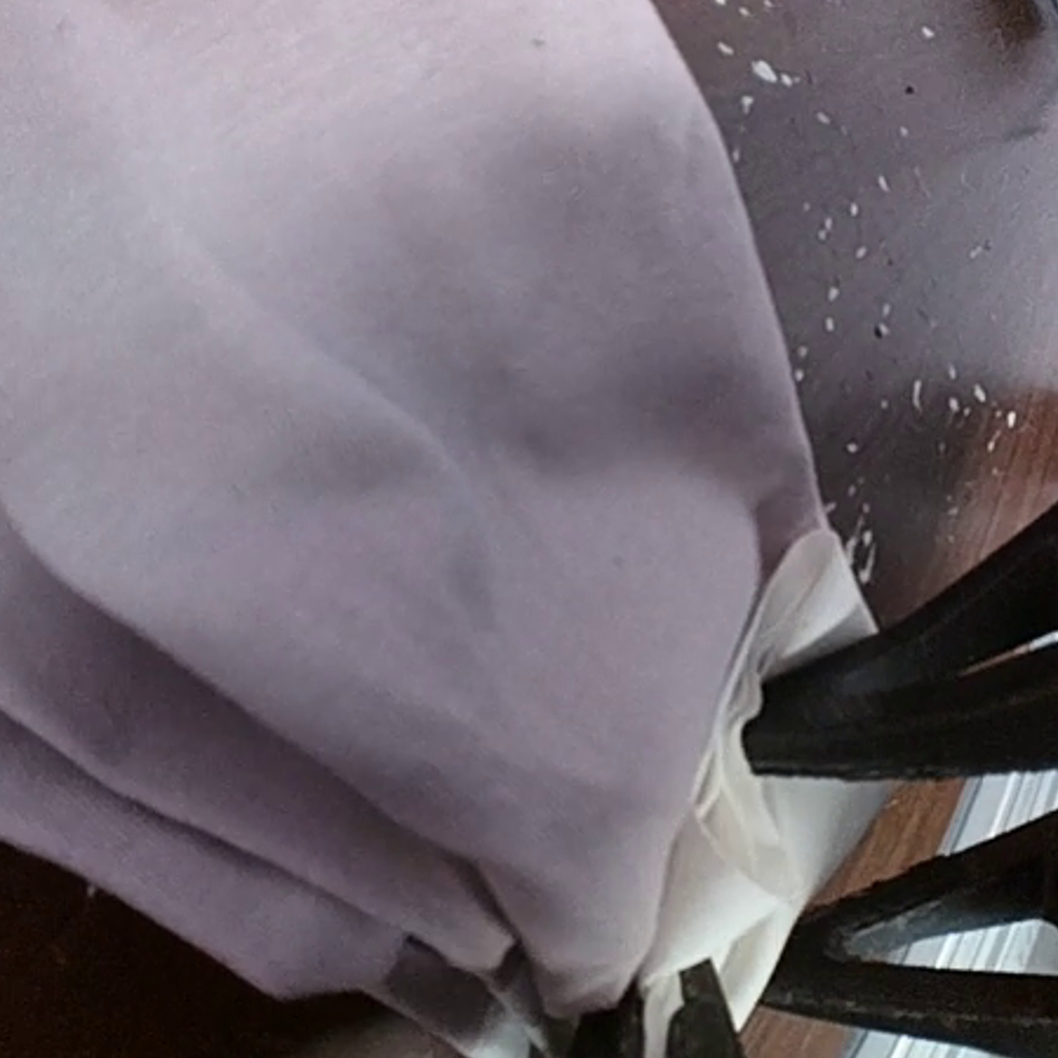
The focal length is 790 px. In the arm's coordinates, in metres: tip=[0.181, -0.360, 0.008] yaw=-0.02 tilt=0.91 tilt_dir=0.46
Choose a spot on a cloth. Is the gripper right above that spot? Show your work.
Cloth: pixel (346, 494)
Where the gripper would land: (623, 970)
Error right in the picture: about -0.035 m
Error up in the picture: about 0.062 m
Picture right, in the arm's axes = (cos(yaw), sin(yaw)) = (cos(-0.02), sin(-0.02)) = (1.000, -0.020)
Picture up, in the arm's axes = (-sin(yaw), cos(yaw)) = (0.020, 1.000)
Move = error right * picture right + error up * picture up = -0.035 * (1.000, -0.020) + 0.062 * (0.020, 1.000) = (-0.034, 0.063) m
Goal = tip + move = (0.181, -0.360) + (-0.034, 0.063) = (0.147, -0.297) m
Length of the move = sqrt((-0.034)^2 + 0.063^2) = 0.072 m
Lined up (within 0.02 m)? 0.072 >= 0.02, so no
